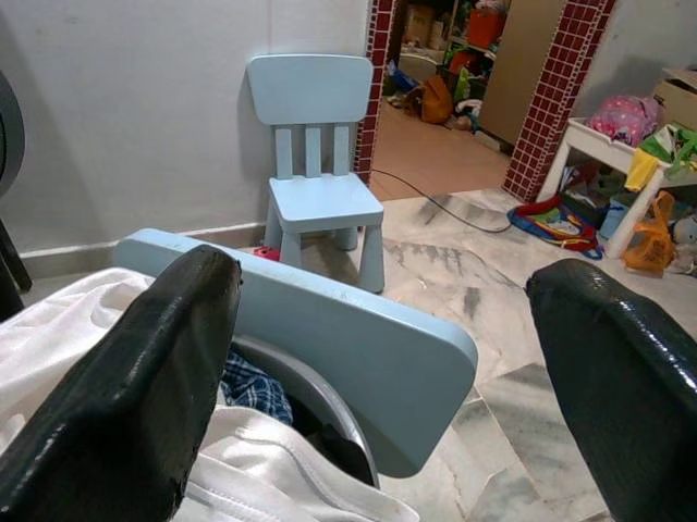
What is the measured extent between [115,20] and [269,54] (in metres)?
0.38

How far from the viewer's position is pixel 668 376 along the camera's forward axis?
63 millimetres

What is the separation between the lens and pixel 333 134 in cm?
135.7

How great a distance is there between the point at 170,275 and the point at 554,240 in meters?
1.85

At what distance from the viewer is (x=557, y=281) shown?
91 millimetres

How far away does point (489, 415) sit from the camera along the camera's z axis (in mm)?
1050

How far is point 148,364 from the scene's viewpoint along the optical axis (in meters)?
0.06

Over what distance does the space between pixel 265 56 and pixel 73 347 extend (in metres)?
1.15

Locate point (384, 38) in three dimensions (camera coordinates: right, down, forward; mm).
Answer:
(111, -653, 1300)

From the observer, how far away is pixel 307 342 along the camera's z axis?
387mm

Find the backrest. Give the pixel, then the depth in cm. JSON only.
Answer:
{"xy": [327, 327], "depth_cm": 37.5}

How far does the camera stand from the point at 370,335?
0.37 m

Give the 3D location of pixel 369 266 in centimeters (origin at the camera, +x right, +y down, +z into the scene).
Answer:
(6.5, 2.5, 130.8)

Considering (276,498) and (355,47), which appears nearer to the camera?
(276,498)

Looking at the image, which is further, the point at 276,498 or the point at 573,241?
the point at 573,241

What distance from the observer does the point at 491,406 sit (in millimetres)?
1073

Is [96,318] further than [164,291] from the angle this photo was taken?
Yes

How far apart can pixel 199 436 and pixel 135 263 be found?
0.37 m
